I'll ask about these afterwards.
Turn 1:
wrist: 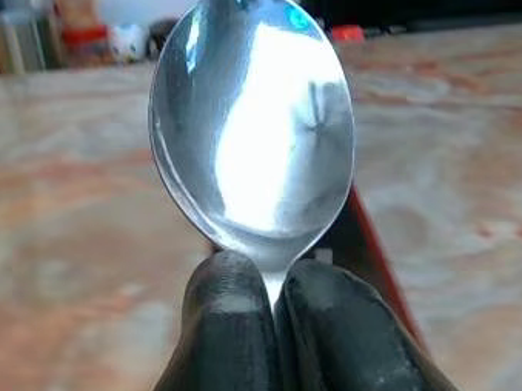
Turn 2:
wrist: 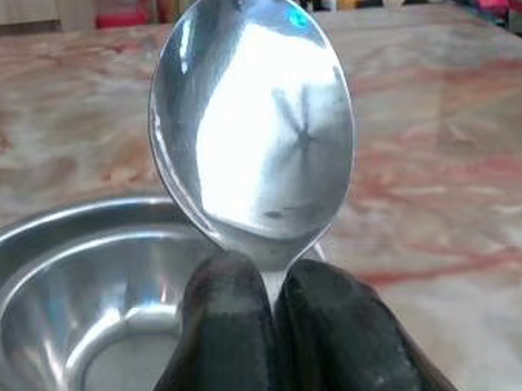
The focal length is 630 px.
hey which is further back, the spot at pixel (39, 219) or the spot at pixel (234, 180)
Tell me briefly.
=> I think the spot at pixel (39, 219).
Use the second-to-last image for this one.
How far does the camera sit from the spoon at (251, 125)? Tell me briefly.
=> It's roughly 11.9 cm from the lens.
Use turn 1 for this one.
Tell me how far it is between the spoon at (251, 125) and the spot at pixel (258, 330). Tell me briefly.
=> The distance is about 5.6 cm.
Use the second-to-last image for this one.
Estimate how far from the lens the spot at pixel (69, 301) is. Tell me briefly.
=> Around 35.5 cm.
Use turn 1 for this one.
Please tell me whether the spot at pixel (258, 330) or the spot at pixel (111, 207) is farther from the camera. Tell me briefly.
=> That's the spot at pixel (111, 207).
